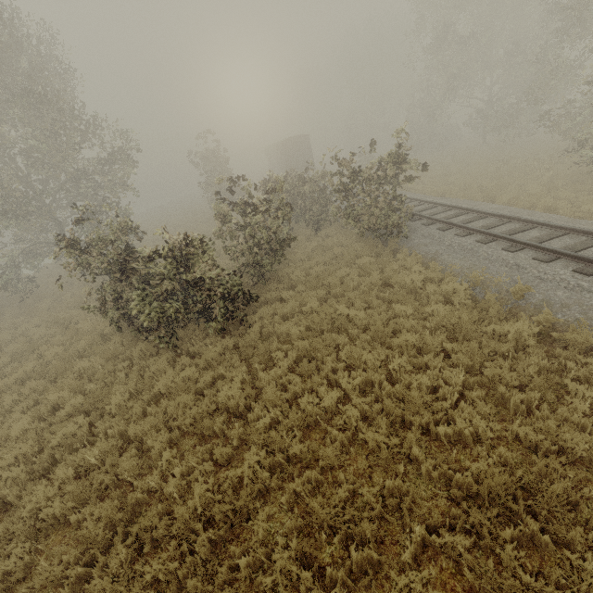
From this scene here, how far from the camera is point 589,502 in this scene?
156 inches

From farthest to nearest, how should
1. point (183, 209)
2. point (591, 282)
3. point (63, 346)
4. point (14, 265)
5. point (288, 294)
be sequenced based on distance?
1. point (183, 209)
2. point (14, 265)
3. point (63, 346)
4. point (288, 294)
5. point (591, 282)

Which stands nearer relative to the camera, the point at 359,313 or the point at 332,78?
the point at 359,313

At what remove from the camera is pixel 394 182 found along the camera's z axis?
38.8 feet

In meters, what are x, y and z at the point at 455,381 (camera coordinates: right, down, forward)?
(3.11, 1.66, 5.81)

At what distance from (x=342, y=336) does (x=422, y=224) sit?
7.68 m

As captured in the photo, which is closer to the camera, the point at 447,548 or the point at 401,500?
the point at 447,548

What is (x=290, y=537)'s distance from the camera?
14.0 feet

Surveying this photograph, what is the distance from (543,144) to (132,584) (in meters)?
31.6

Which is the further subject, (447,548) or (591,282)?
(591,282)

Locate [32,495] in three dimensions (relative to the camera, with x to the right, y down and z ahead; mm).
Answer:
(-5067, 3820, 5699)

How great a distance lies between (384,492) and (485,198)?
15913 mm

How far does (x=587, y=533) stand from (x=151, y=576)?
5.85 metres

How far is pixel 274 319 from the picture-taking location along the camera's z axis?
31.0 ft

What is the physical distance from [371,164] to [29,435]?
13.3 metres

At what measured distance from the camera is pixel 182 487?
5449 millimetres

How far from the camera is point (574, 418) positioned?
474 centimetres

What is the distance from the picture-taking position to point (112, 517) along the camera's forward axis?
16.3 ft

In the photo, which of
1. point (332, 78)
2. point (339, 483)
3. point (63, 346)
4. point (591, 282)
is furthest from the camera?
point (332, 78)

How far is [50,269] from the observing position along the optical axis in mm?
25875

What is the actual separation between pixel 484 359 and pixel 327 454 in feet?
12.4

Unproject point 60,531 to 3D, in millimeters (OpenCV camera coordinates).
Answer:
(-4225, 4208, 5312)

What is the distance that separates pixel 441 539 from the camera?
12.5ft
